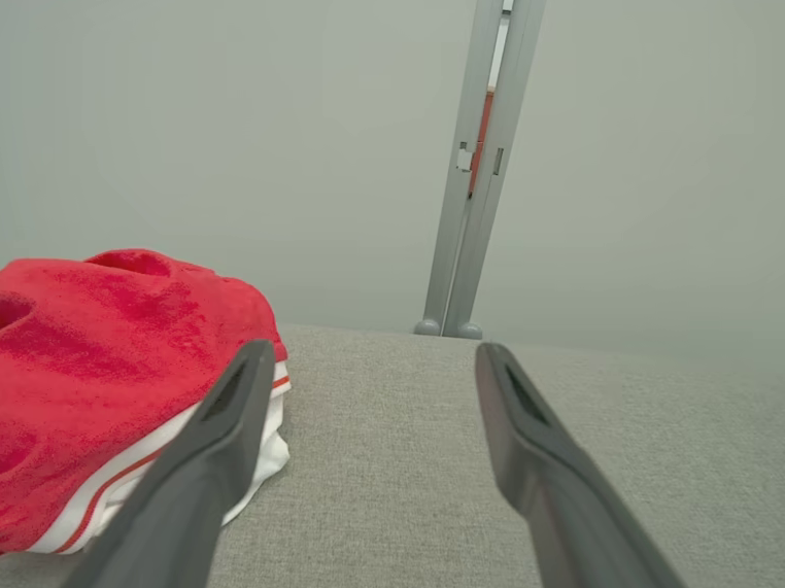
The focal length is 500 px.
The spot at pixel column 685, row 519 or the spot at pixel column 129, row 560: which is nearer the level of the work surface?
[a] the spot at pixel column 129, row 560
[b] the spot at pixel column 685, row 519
[b] the spot at pixel column 685, row 519
